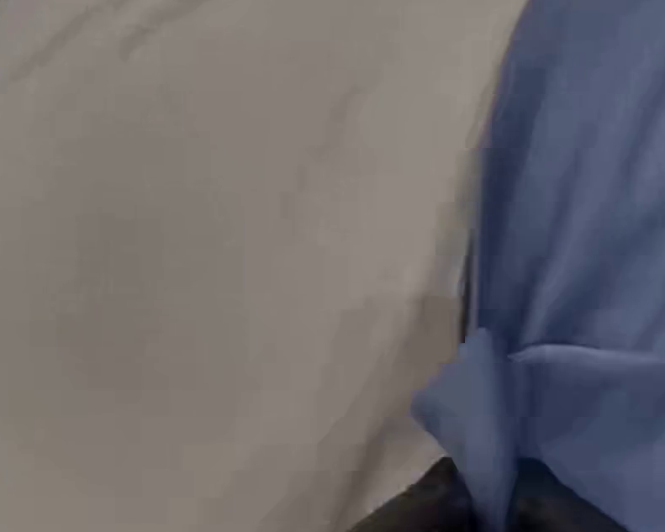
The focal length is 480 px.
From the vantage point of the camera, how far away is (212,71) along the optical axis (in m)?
0.24

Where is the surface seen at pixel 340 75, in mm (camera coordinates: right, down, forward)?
(0, -87, 211)

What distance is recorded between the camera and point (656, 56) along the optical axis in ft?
0.57

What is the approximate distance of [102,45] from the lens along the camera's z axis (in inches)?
11.69

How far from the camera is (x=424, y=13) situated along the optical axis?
0.21 m

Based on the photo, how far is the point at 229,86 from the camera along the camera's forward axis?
229mm

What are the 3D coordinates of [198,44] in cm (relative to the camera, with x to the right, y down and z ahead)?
(-8.4, -12.2, 25.5)

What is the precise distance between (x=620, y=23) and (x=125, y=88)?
27.2cm

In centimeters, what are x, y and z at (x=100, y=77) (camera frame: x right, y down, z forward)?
(-15.5, -11.3, 27.5)

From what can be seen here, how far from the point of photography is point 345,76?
210 mm

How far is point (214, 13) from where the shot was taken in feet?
0.88

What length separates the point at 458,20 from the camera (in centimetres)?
20.8

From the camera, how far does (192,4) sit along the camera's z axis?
0.930ft
